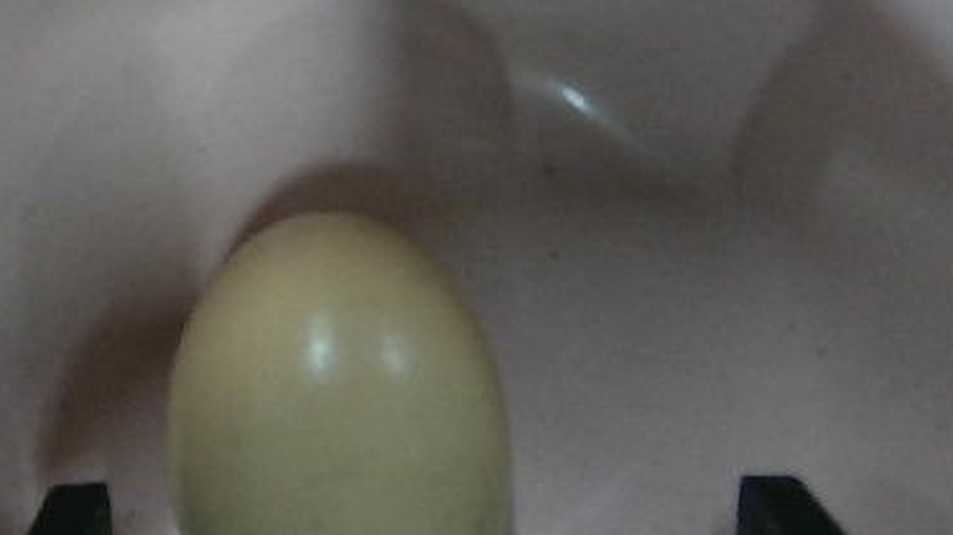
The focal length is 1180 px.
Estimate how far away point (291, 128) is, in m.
0.15
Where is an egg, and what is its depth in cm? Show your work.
Location: (337, 444)
Edge pixels: (169, 449), (508, 449)
Apparent size = 508 - 169 = 339 px
True size ≈ 4.0 cm
Distance from the camera = focal length × true size / apparent size = 1180 × 4.0 / 339 = 13.9 cm
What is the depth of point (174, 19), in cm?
14.8
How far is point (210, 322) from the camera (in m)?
0.14
